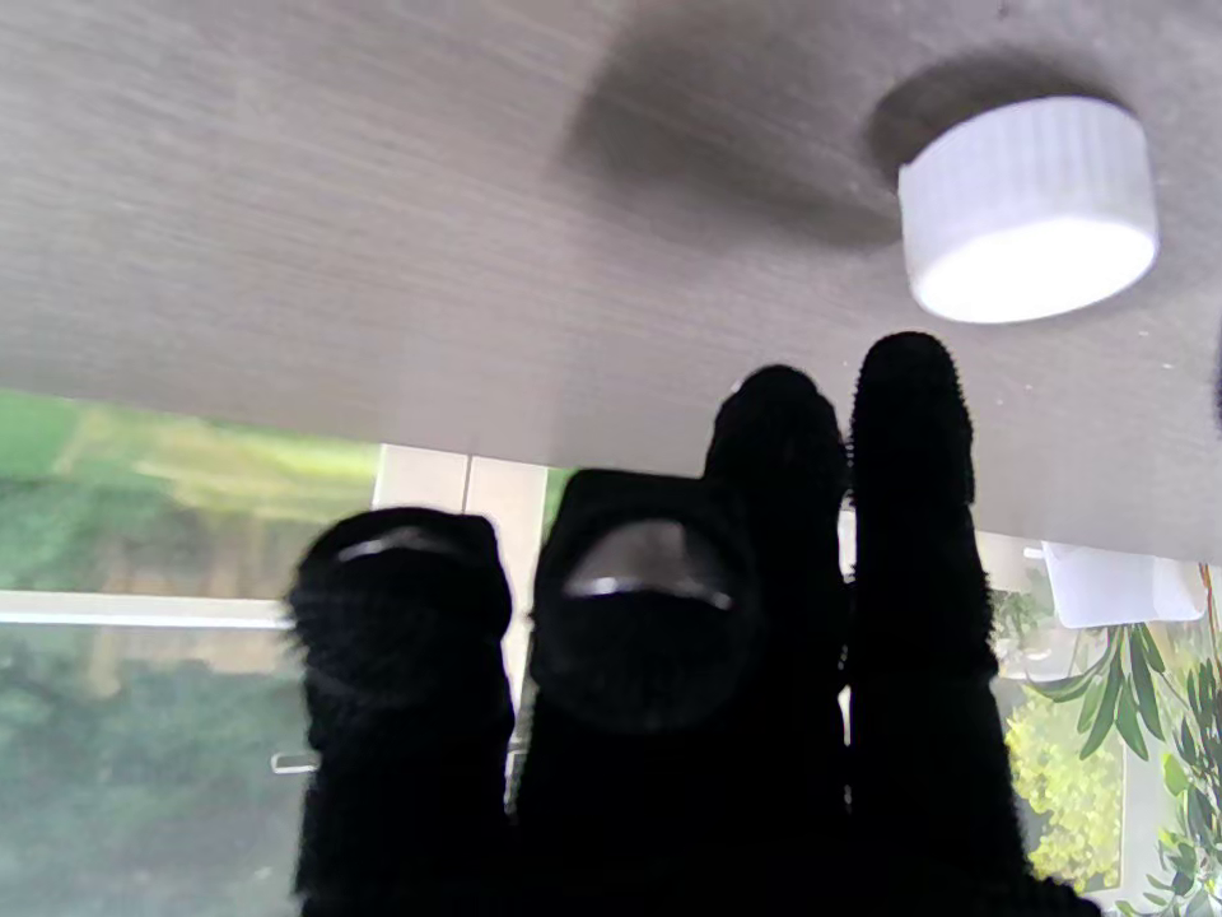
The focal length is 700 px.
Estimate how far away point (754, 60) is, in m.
0.08
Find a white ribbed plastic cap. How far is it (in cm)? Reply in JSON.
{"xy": [1026, 192], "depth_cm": 8.2}
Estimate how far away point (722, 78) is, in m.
0.08
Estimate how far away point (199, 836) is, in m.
0.30
